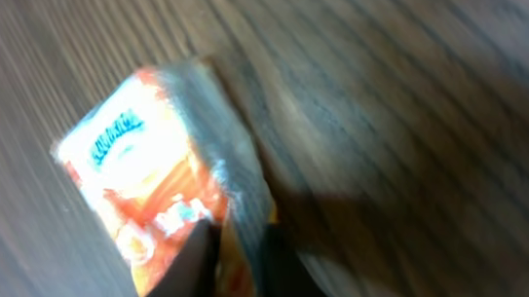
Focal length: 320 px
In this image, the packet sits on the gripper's left.
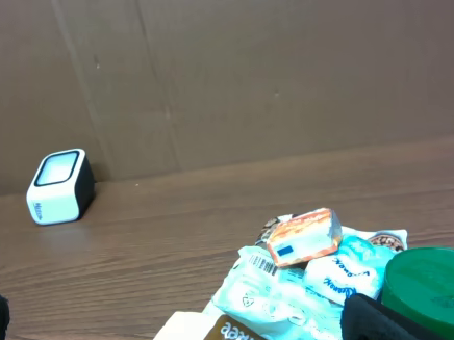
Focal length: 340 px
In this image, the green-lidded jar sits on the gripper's right.
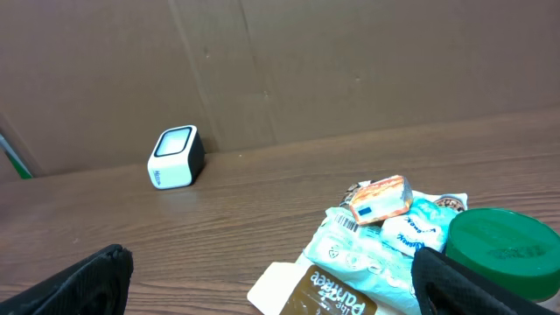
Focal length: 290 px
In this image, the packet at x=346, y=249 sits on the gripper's right.
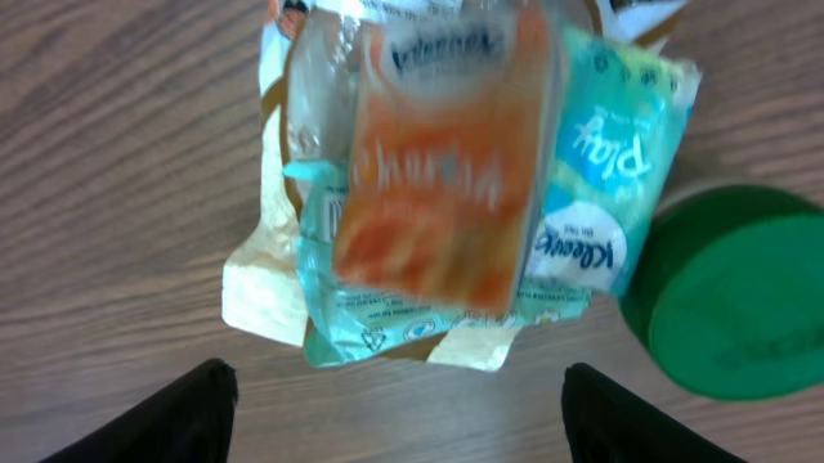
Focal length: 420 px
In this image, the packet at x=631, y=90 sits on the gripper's right.
